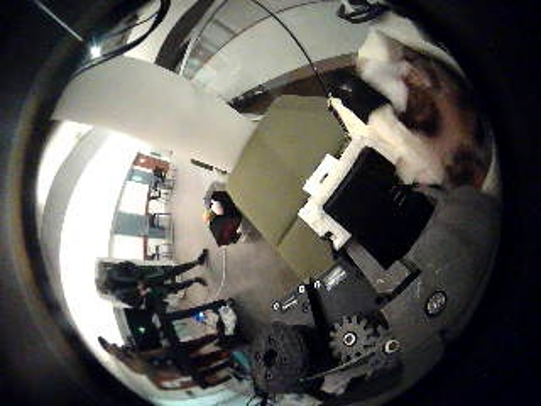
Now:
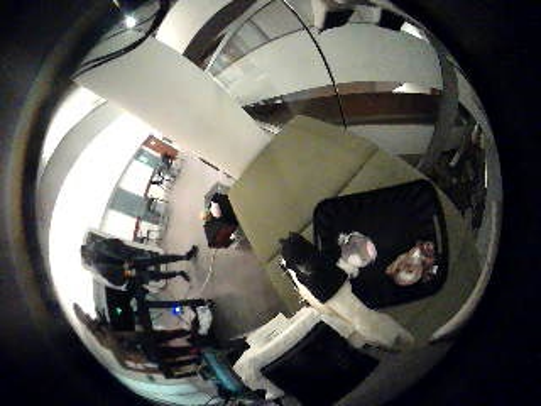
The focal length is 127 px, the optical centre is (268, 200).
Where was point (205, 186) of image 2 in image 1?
[202, 189]
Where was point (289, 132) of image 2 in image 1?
[274, 113]
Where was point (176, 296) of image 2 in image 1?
[197, 303]
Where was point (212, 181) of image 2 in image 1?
[208, 182]
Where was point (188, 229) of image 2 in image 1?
[195, 236]
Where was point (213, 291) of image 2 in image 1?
[232, 289]
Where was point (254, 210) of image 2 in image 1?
[254, 195]
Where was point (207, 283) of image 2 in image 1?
[224, 282]
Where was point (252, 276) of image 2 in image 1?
[266, 265]
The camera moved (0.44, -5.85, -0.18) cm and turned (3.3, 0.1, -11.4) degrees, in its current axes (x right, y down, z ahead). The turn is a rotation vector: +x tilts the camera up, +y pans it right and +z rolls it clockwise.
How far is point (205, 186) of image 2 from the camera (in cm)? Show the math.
In image 1: (202, 189)
Lens distortion: small
With the camera's turn undone = (202, 189) rotated by (-3.3, -0.1, 11.4) degrees = (205, 184)
Shift in y = 184 - 186 = -2 px, too small to triangulate
Depth ~ 236.9 cm
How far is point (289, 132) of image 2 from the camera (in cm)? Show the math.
In image 1: (274, 113)
Lens distortion: too large to triangulate
Depth ~ 75.4 cm
